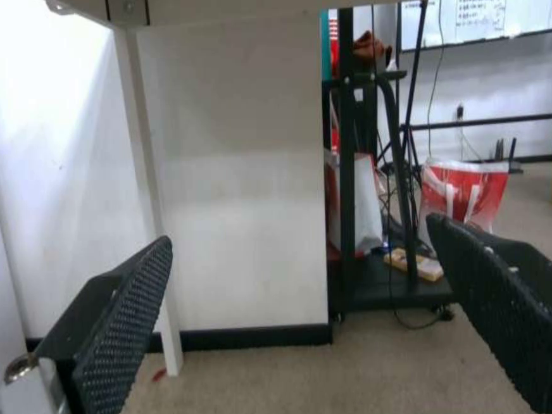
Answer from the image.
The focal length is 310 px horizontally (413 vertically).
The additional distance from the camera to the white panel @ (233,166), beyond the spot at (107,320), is 28.6 inches.
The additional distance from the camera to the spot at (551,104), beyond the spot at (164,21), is 79.1 inches.
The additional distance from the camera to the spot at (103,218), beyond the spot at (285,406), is 5.8 inches.
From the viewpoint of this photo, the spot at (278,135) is 30.8 inches away.
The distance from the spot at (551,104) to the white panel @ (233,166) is 123.2 inches.
